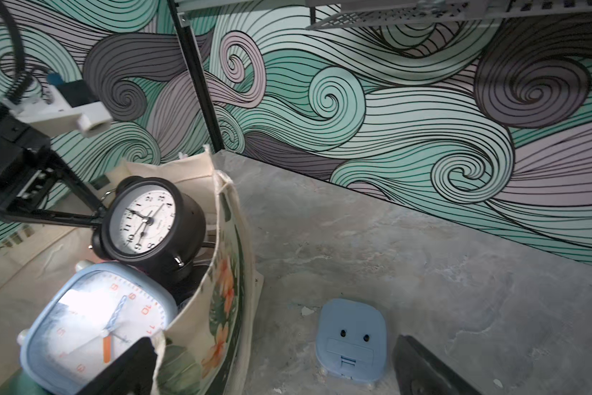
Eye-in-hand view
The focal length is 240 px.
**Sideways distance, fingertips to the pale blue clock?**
Right by 10.8 cm

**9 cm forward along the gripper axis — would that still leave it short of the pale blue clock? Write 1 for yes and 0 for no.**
1

